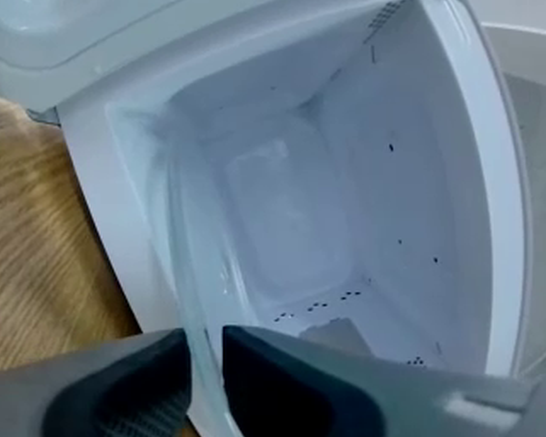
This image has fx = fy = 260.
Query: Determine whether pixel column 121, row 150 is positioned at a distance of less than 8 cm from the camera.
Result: no
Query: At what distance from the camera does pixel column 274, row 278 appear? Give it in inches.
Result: Roughly 16.4 in from the viewpoint.
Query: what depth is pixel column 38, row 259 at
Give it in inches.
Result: 3.3 in, roughly.
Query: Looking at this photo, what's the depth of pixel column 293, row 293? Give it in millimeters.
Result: It's about 413 mm away.
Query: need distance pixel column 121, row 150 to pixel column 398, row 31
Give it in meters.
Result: 0.173 m
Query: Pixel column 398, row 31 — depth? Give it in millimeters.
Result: Its depth is about 133 mm.
